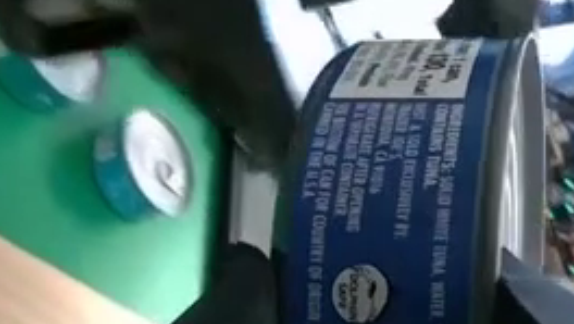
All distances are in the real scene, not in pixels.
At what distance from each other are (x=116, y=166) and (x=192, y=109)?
0.594 ft

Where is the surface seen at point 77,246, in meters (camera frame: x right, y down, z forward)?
(-0.142, 0.058, 0.489)

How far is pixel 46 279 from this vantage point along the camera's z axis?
0.253 meters

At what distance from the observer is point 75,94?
485 mm

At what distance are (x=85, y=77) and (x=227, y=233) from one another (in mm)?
220

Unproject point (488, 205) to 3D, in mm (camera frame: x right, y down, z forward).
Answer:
(27, 6, 92)

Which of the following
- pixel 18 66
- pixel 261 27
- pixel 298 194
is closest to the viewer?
pixel 298 194

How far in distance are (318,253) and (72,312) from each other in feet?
0.612

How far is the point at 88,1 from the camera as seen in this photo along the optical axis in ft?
0.587

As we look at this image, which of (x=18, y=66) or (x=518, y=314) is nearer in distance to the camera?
(x=518, y=314)

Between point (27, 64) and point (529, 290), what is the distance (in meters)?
0.425

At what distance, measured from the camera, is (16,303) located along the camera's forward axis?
238 mm

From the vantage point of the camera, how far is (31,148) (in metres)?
0.477

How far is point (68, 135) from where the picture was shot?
515 mm

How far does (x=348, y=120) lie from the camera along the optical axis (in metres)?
0.103

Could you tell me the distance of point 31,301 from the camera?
244 millimetres

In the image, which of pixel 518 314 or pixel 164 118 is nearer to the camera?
pixel 518 314

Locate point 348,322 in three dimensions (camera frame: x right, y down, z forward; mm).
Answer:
(8, 22, 96)

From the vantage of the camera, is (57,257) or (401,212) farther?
(57,257)

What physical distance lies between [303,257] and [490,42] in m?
0.045

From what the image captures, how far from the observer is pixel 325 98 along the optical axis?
0.108 metres

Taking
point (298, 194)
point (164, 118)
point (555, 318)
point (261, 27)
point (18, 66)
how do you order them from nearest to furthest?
point (555, 318) → point (298, 194) → point (261, 27) → point (18, 66) → point (164, 118)
